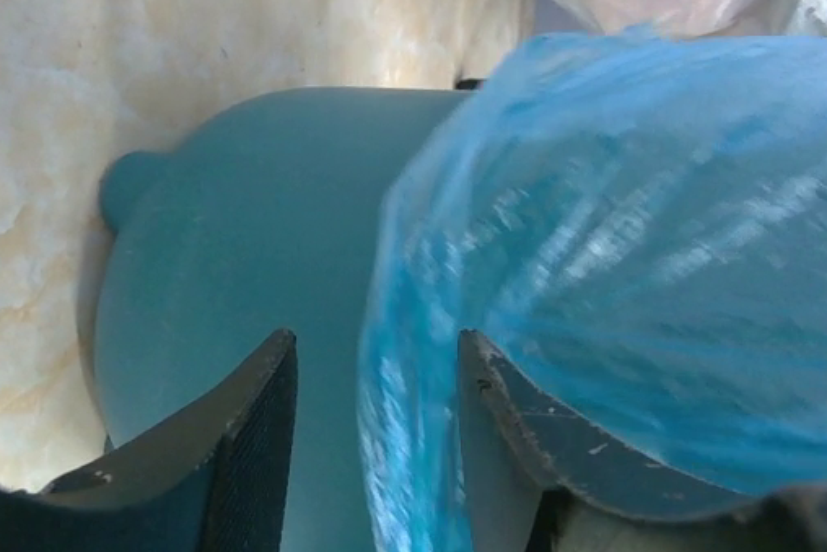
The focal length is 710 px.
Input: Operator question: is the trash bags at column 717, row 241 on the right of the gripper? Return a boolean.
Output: true
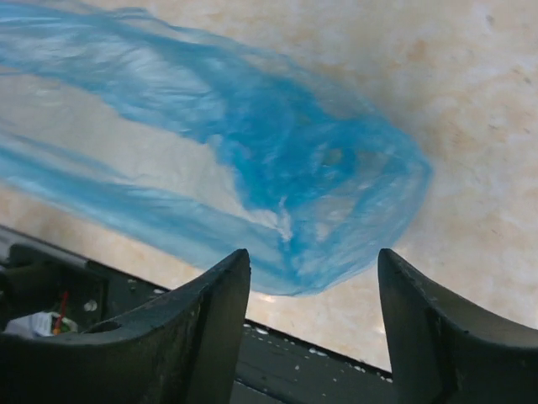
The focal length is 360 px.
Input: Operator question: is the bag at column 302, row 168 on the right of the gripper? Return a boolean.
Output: false
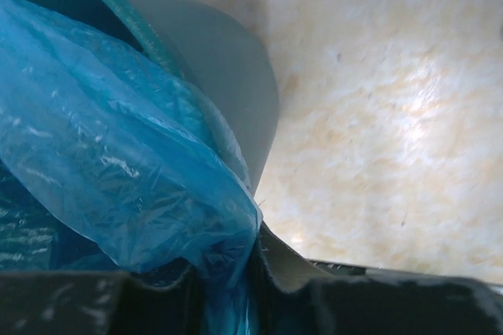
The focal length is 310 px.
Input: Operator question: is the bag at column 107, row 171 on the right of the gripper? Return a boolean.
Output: false
